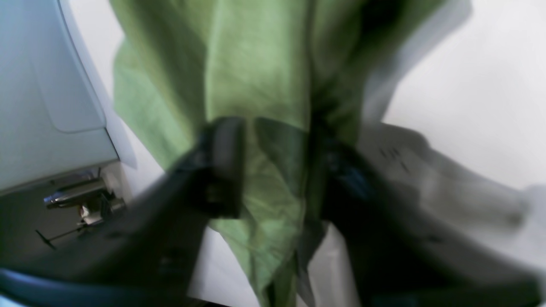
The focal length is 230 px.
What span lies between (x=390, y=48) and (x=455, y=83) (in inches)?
1.32

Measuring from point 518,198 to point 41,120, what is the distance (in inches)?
31.50

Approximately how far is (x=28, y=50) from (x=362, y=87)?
0.827 meters

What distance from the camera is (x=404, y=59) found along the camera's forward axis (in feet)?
0.327

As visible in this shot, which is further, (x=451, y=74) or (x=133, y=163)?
(x=133, y=163)

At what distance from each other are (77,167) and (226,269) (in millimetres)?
502

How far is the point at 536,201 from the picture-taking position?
9.3cm

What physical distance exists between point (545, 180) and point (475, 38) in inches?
2.48

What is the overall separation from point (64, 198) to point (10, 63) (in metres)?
0.492

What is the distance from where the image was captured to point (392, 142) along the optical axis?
124 millimetres

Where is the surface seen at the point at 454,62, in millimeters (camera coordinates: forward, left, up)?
(100, -78, 40)

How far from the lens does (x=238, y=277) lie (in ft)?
1.016

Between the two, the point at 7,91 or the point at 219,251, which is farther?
the point at 7,91

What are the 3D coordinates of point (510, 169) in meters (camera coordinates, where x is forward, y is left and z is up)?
(0.097, -0.099, -0.007)

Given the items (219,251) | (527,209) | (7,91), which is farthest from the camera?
(7,91)

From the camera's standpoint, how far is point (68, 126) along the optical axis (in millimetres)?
575

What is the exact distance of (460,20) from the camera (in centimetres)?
9.4

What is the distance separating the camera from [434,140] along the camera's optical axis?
0.113 m

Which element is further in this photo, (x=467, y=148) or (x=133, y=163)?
(x=133, y=163)

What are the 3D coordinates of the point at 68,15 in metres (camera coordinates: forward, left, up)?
(0.576, 0.515, 0.348)

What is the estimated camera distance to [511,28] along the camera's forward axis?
0.281 ft

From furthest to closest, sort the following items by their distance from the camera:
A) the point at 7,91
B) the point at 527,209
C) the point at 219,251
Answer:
1. the point at 7,91
2. the point at 219,251
3. the point at 527,209

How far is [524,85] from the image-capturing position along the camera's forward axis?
88mm
